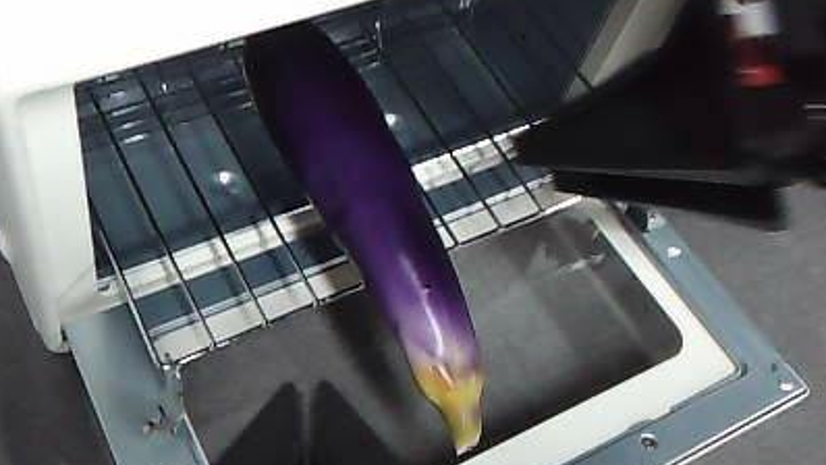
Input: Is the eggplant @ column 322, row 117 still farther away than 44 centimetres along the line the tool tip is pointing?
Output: no
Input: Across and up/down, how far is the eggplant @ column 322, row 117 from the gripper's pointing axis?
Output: 0.5 centimetres to the right, 4.2 centimetres down
